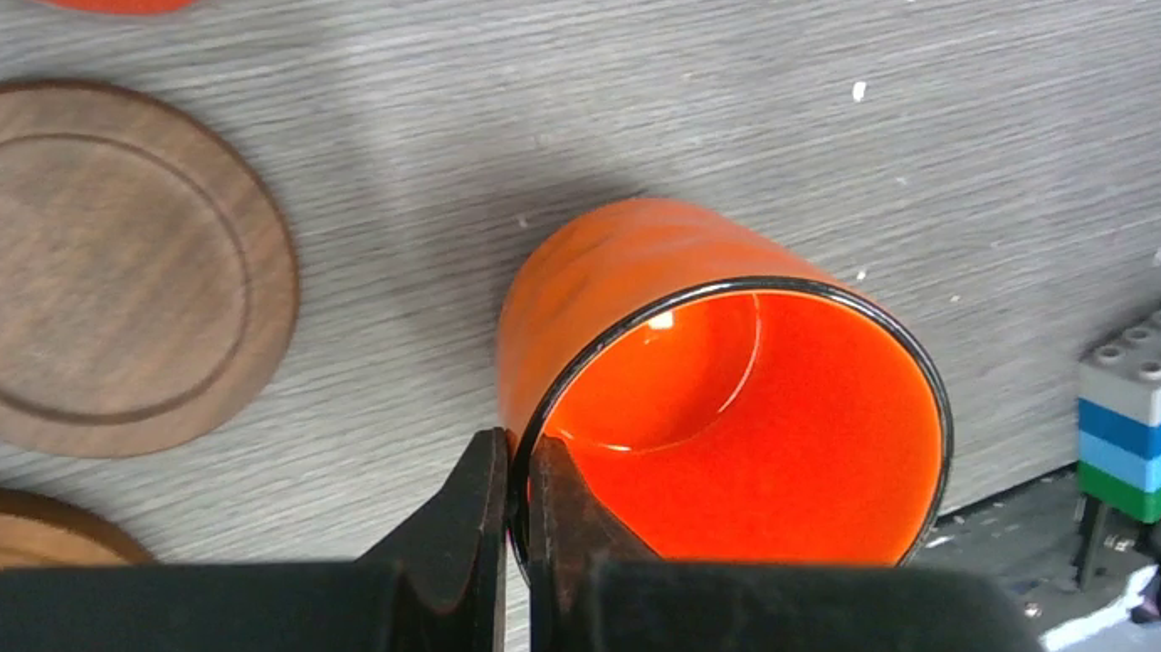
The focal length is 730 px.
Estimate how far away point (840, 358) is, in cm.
16.4
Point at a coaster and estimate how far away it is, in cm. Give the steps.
Position in the image: (79, 296)
Edges: (74, 83), (74, 454)
Apparent size = 454 − 83 = 371 px
True size ≈ 8.7 cm
Depth = focal length × true size / apparent size = 730 × 8.7 / 371 = 17.1 cm
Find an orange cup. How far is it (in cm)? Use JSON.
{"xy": [738, 394], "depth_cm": 20.4}
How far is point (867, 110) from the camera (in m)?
0.23
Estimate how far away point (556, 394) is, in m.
0.12
